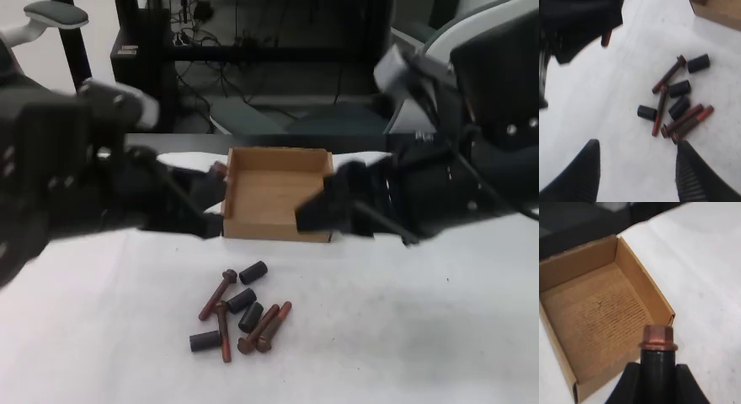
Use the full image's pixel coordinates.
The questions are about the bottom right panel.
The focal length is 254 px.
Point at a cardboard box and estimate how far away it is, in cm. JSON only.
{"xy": [593, 312], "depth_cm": 33.0}
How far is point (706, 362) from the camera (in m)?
0.31
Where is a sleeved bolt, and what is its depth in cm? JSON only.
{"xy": [658, 341], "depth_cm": 11.2}
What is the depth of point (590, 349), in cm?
29.7
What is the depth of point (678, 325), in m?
0.34
